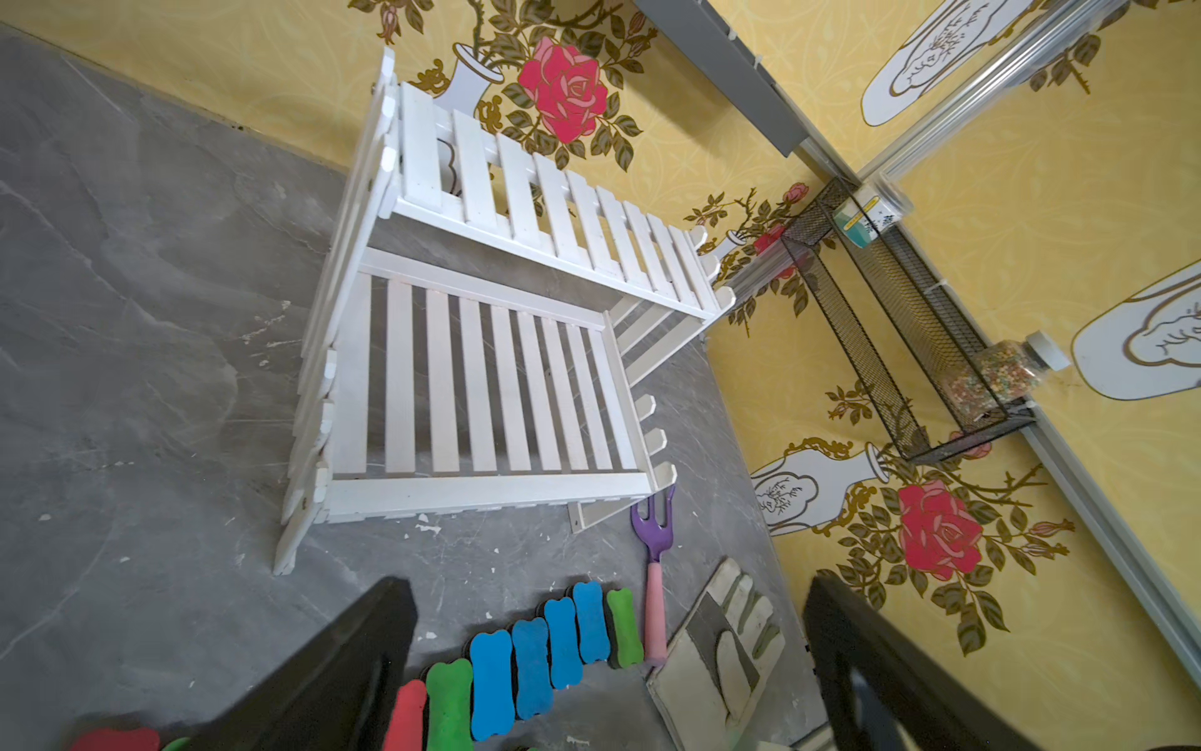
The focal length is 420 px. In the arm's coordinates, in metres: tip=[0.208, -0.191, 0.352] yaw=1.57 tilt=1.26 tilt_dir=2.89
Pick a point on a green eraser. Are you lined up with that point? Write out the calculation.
Green eraser: pixel (619, 598)
Going straight down, the gripper lands at: (313, 700)
Error right in the image ~ 0.272 m
Error up in the image ~ 0.095 m
Image right, in the arm's axes = (cos(yaw), sin(yaw)) = (cos(1.57), sin(1.57)) = (0.001, 1.000)
Image up, in the arm's axes = (-sin(yaw), cos(yaw)) = (-1.000, 0.001)
Move = error right * image right + error up * image up = 0.272 * (0.001, 1.000) + 0.095 * (-1.000, 0.001) = (-0.095, 0.272) m
New position = tip + move = (0.208, -0.191) + (-0.095, 0.272) = (0.113, 0.081) m
Length of the move = sqrt((-0.095)**2 + 0.272**2) = 0.288 m
Lined up (within 0.02 m)? 0.288 >= 0.02, so no
